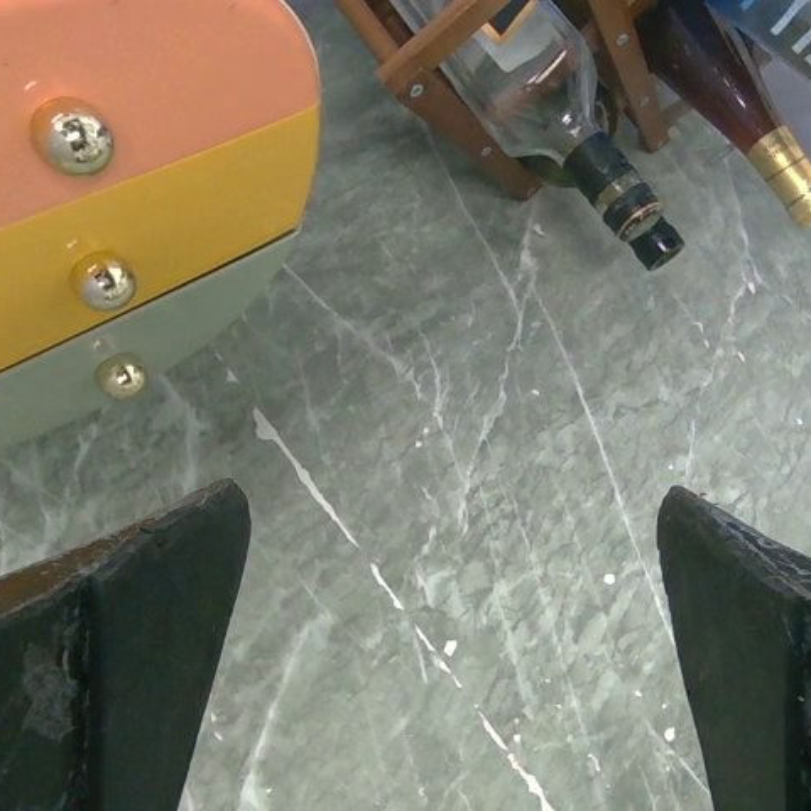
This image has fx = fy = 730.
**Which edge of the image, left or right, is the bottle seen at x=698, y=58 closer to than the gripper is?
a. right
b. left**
a.

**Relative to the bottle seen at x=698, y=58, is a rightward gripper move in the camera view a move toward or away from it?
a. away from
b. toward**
b.

